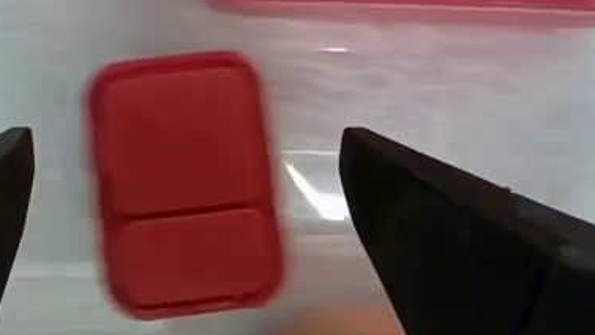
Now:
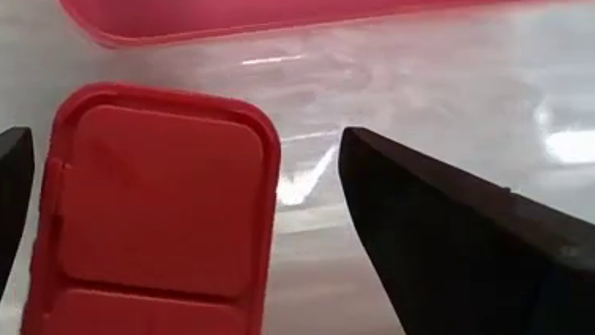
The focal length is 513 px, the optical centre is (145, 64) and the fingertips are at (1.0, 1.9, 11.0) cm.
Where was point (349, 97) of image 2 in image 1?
[418, 87]
